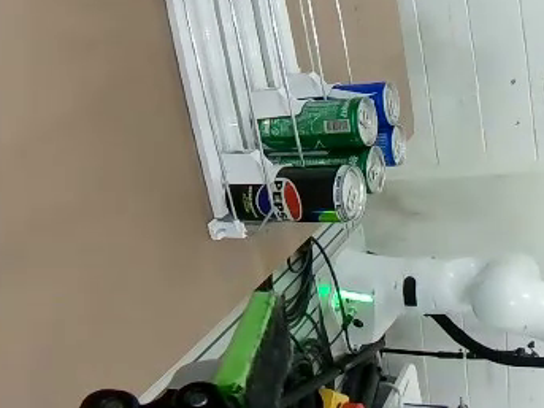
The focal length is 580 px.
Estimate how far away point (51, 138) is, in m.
0.397
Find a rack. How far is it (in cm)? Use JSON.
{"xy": [241, 75], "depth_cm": 62.1}
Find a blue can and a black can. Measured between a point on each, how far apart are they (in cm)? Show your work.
Blue can: at (390, 140), depth: about 65.9 cm
Black can: at (310, 194), depth: about 53.0 cm
Offset across the image: about 9.5 cm
Depth offset = 65.9 - 53.0 = 12.9 cm
Straight-line distance = sqrt(offset across the image^2 + depth offset^2) = sqrt(9.5^2 + 12.9^2) = 16.0 cm
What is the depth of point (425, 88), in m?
2.117
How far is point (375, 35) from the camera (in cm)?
100.9
